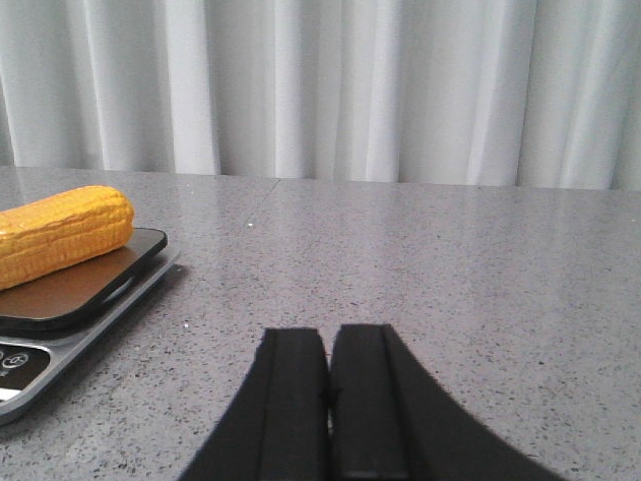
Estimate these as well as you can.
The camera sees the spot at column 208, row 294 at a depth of 37.9 centimetres.
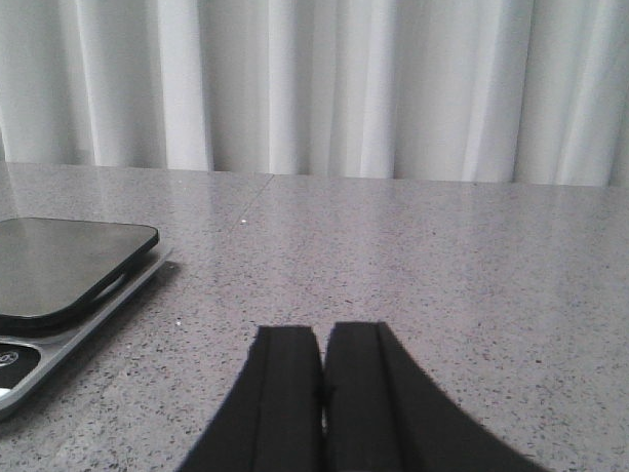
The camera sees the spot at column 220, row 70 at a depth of 68.9 centimetres.
